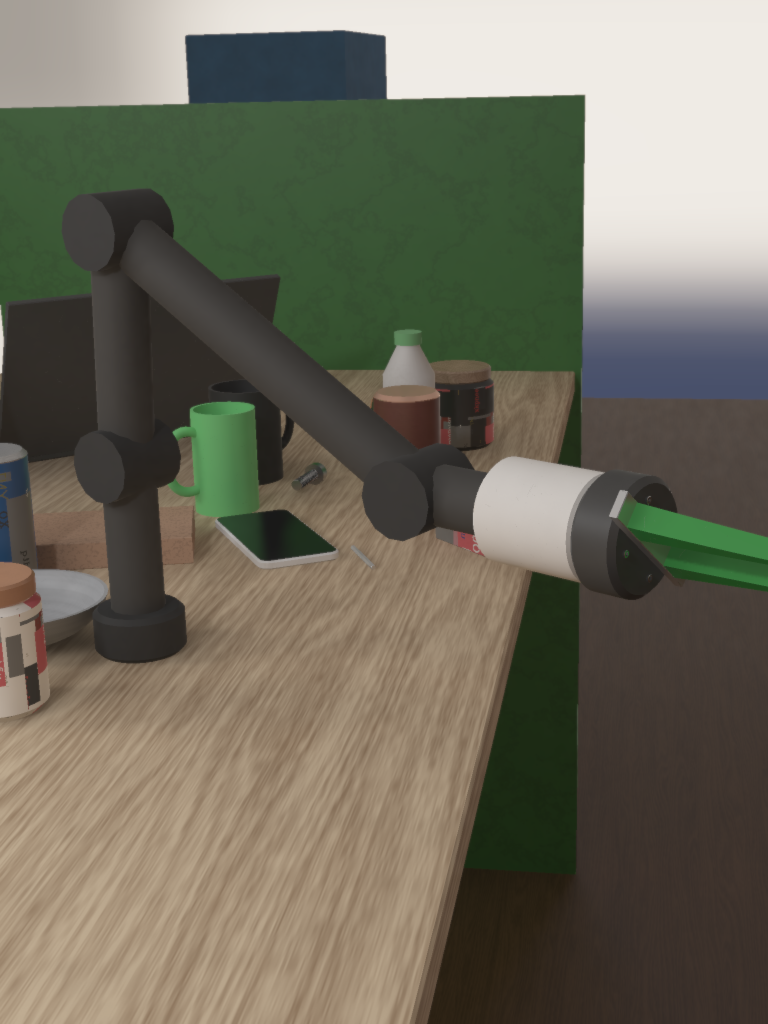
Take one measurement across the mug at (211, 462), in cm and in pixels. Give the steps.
True size ≈ 11.9 cm
Endpoints: (208, 403), (214, 516)
Size in pixels = √((214 − 208)² + (516 − 403)²) = 113 px
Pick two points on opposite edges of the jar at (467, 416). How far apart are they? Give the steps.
True size ≈ 10.7 cm
Endpoints: (460, 360), (472, 449)
Size in pixels = √((472 − 460)² + (449 − 360)²) = 90 px
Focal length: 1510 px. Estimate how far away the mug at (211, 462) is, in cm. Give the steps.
Depth = focal length × true size / size in pixels = 1510 × 11.9 / 113 = 159.0 cm
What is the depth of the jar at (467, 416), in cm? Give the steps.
Depth = focal length × true size / size in pixels = 1510 × 10.7 / 90 = 179.5 cm
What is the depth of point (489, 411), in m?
1.755
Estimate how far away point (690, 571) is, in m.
0.885
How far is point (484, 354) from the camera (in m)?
2.219
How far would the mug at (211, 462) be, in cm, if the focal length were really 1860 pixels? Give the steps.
Depth = focal length × true size / size in pixels = 1860 × 11.9 / 113 = 195.9 cm
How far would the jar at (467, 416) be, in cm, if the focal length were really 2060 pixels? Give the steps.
Depth = focal length × true size / size in pixels = 2060 × 10.7 / 90 = 244.9 cm
